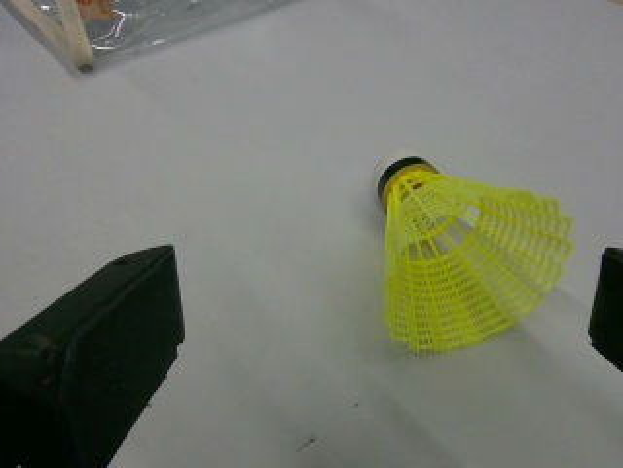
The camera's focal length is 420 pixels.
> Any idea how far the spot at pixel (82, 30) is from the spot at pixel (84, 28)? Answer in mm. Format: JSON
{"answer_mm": 6}
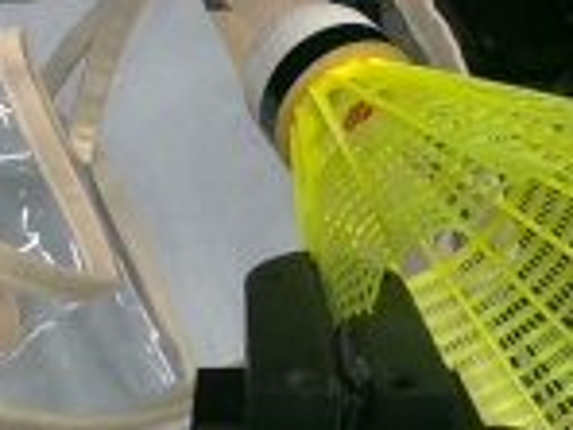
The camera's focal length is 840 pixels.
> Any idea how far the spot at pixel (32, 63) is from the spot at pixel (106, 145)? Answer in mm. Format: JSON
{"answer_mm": 136}
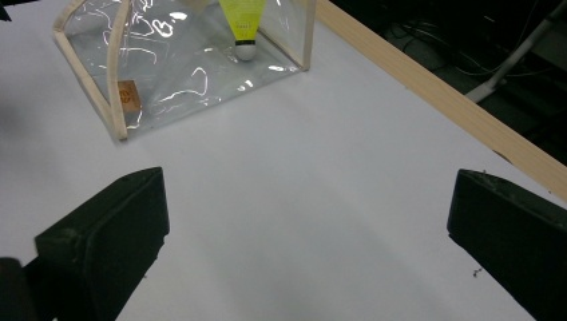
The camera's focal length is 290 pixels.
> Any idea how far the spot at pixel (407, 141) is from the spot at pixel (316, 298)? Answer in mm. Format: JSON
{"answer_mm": 210}
